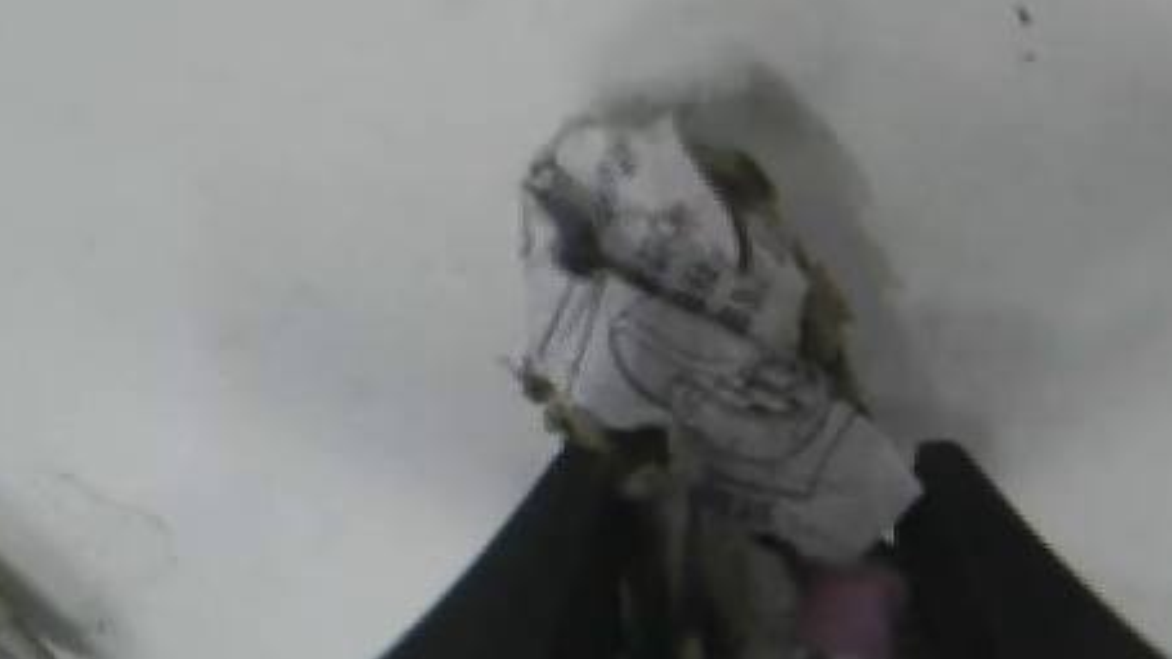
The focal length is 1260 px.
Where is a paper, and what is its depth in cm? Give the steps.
Position in the image: (665, 299)
Edges: (531, 176), (880, 533)
Size in pixels = sqrt((880 - 531)^2 + (533 - 176)^2) = 499 px
Physical size ≈ 4.2 cm
Distance from the camera = focal length * physical size / size in pixels = 1260 * 4.2 / 499 = 10.6 cm
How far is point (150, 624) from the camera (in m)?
0.15
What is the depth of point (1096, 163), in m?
0.11
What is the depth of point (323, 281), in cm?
12.5
